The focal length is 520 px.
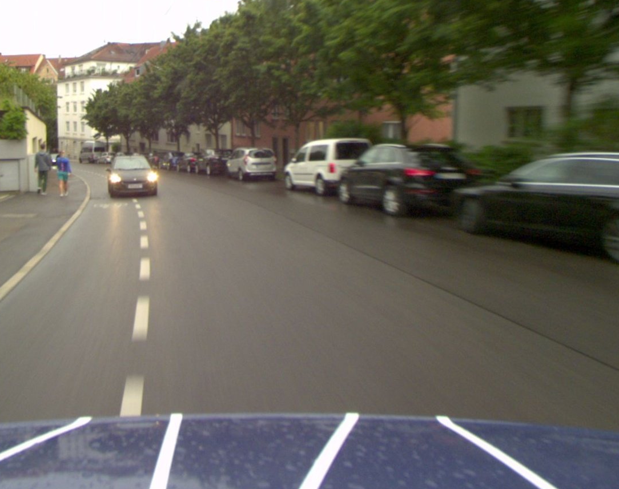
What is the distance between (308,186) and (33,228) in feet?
32.3

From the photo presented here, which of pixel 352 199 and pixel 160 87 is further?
pixel 160 87

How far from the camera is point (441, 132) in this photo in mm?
29789

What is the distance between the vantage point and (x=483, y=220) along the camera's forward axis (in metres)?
9.75

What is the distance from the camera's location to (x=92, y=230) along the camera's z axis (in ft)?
34.0

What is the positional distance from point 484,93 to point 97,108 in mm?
49715

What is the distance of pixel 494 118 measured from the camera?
764 inches

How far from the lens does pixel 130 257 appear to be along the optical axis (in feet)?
25.8

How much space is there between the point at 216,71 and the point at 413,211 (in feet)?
69.1

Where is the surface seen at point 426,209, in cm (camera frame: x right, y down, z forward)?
(223, -78, 1169)

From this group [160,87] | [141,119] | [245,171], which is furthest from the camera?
[141,119]

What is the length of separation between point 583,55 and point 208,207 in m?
8.88

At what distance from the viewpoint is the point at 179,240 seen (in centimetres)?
928

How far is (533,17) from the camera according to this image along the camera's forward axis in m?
12.4

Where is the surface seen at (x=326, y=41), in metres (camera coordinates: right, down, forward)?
(0.48, -6.21, 15.86)

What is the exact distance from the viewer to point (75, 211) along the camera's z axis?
43.9ft

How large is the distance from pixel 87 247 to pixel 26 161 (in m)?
10.9

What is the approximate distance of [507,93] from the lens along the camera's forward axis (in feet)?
61.3

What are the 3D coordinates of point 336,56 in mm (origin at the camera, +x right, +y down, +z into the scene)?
(783, -5817, 16227)

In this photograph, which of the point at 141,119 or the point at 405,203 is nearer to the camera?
the point at 405,203

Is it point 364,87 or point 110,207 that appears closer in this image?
point 110,207

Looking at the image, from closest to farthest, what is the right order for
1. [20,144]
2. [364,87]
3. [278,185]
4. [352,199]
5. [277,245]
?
[277,245] → [352,199] → [20,144] → [364,87] → [278,185]

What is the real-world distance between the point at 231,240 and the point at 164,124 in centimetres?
4504
